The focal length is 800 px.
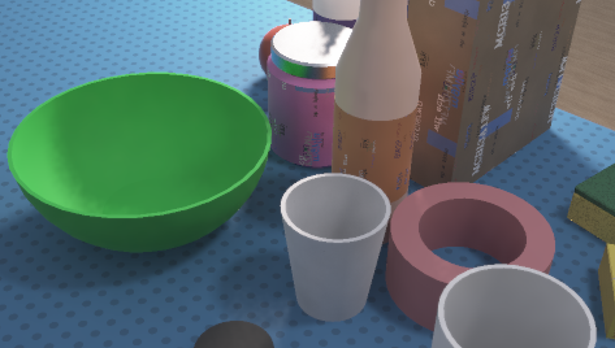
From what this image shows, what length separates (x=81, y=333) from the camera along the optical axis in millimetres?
541

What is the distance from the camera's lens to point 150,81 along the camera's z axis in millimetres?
678

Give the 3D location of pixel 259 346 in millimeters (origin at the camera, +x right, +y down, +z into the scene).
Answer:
(-31, 112, 514)

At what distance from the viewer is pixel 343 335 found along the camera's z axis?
541 millimetres

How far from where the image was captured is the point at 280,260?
601 mm

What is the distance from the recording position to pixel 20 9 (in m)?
0.933

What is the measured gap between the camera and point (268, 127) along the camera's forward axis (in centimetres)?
61.3

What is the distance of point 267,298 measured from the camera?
56.9cm

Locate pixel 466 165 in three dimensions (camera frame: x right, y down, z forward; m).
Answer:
(0.131, -0.007, 0.655)

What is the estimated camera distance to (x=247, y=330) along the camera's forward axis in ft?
1.721

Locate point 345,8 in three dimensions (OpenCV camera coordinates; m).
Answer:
(0.033, -0.145, 0.702)

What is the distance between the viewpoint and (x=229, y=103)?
66.5 centimetres
